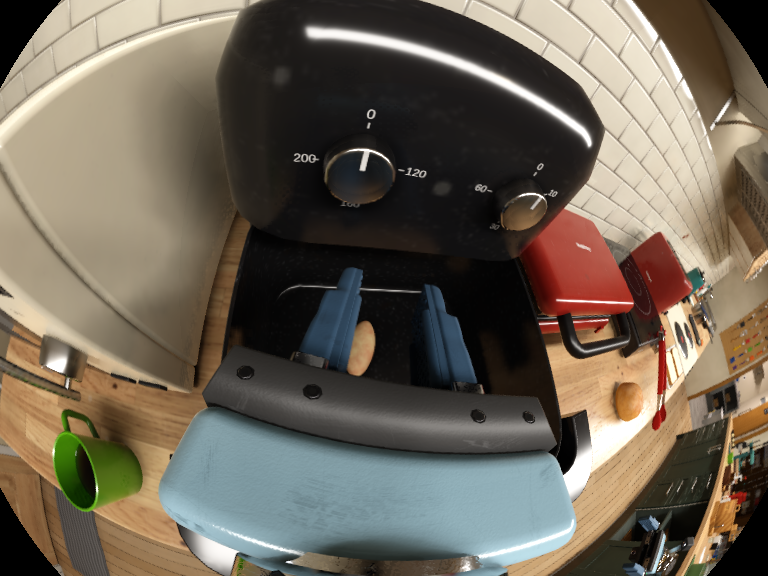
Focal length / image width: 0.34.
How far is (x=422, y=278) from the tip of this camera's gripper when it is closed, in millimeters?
159

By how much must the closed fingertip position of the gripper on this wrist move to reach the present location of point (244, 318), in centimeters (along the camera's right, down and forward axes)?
(-9.6, 1.5, 0.3)

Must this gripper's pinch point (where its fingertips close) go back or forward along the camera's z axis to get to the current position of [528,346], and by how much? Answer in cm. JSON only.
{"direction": "forward", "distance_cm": 3.7}

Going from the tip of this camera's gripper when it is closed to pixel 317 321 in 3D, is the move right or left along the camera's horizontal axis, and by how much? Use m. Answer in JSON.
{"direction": "left", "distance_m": 0.028}

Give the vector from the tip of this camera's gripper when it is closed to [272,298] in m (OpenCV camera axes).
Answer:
(-0.120, 0.006, 0.105)

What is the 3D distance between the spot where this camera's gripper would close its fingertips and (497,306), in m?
0.136

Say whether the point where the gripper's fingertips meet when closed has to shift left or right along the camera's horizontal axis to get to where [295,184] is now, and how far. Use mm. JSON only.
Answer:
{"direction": "left", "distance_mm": 46}

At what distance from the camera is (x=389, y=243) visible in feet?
0.527

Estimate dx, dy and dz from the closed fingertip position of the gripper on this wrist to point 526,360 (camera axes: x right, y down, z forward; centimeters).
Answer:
(11.7, 5.5, 3.7)

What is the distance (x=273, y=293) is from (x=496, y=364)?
0.778ft

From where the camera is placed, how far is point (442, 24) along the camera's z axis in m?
0.065

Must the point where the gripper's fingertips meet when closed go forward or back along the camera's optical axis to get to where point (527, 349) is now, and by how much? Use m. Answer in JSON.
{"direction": "forward", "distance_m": 0.037}

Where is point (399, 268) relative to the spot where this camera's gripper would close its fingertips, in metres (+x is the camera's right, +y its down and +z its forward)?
(0.014, -0.027, 0.130)

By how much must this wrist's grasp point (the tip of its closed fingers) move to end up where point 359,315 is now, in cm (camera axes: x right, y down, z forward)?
(-3.0, 2.5, 13.6)

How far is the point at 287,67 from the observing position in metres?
0.068

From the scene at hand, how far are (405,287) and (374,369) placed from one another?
0.109m

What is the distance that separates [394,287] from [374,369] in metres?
0.104

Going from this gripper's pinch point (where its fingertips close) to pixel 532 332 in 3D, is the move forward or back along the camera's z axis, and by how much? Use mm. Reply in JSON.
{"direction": "forward", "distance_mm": 34}

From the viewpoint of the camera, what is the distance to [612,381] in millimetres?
379

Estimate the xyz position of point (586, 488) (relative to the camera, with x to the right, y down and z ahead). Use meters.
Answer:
(1.408, 1.394, 1.027)
